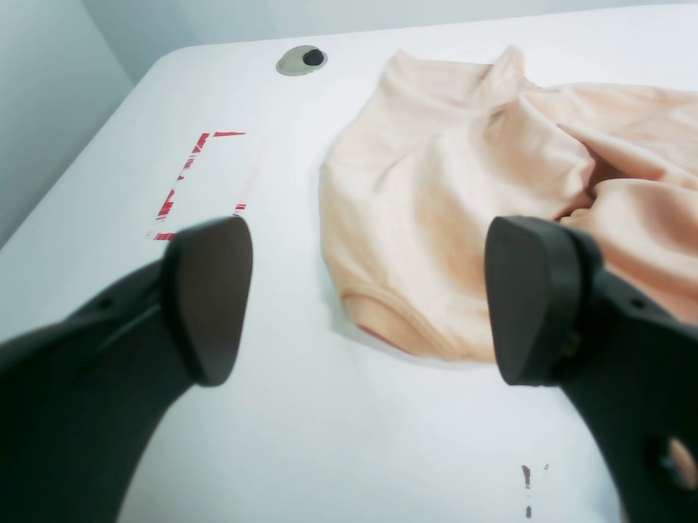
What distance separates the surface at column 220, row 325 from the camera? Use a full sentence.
The range from the camera to the surface at column 220, row 325 is 0.094 m.
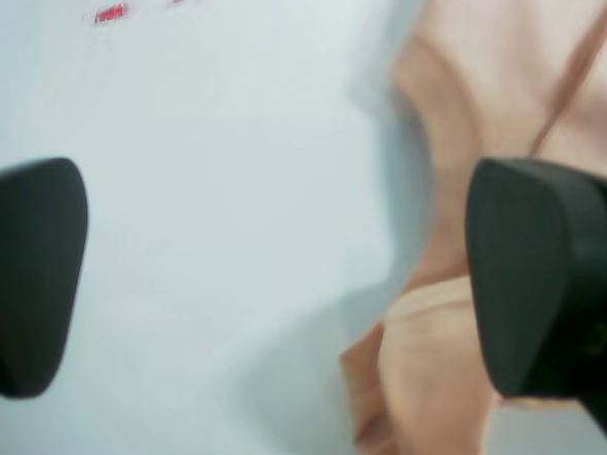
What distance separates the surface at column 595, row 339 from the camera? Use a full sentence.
The range from the camera to the surface at column 595, row 339 is 0.075 m.
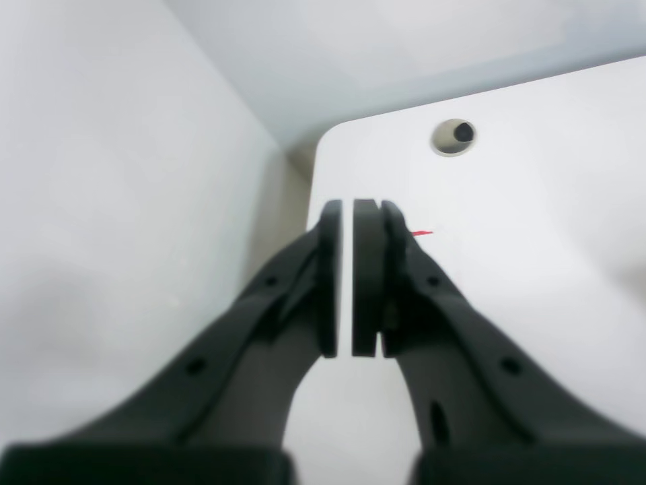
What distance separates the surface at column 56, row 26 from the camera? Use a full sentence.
The range from the camera to the surface at column 56, row 26 is 0.449 m.
